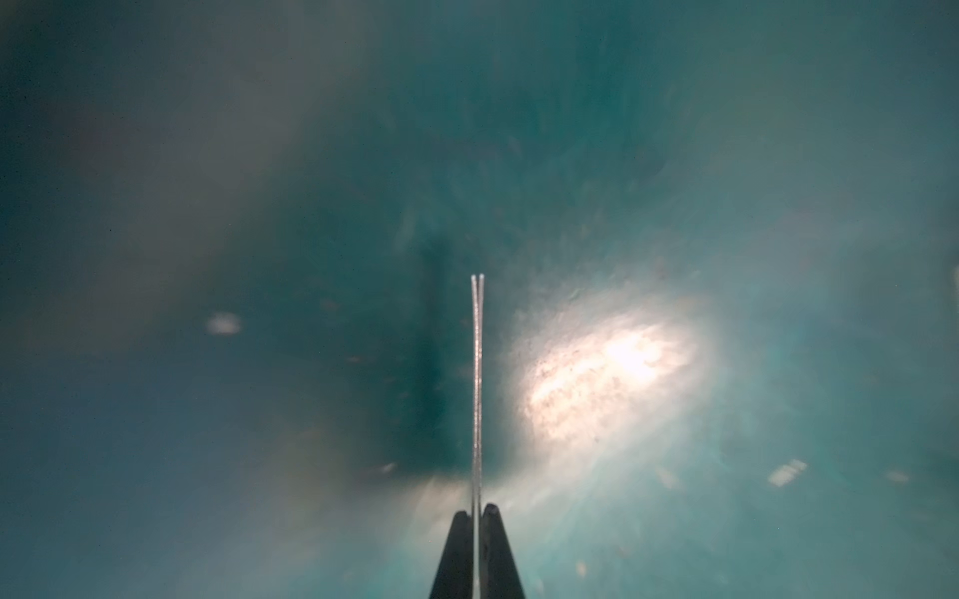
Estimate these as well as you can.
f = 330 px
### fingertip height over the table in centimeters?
2.1 cm.

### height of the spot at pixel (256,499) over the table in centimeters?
0.0 cm.

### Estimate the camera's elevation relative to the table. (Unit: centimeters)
10.1 cm.

